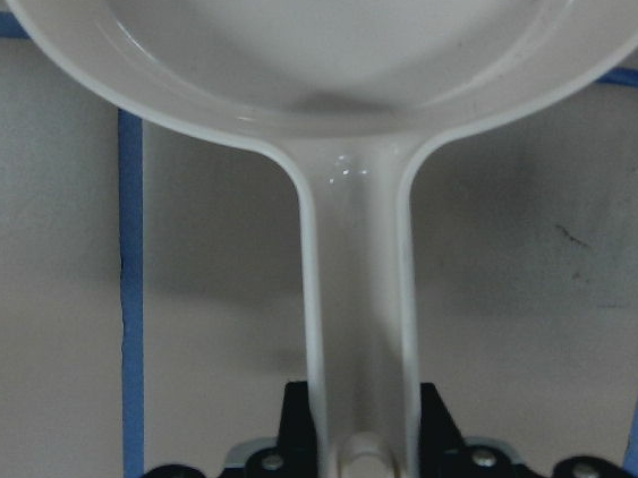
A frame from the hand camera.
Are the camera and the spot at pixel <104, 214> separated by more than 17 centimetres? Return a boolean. True
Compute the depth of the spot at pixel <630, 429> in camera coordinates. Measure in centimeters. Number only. 24.7
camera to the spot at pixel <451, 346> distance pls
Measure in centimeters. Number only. 23.8
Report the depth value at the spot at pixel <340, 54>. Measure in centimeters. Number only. 19.3
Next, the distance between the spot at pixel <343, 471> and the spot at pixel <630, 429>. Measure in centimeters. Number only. 17.8
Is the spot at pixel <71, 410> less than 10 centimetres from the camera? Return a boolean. False
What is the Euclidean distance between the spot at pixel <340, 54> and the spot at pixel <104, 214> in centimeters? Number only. 12.0
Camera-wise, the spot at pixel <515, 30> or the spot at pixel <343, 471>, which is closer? spot at pixel <343, 471>
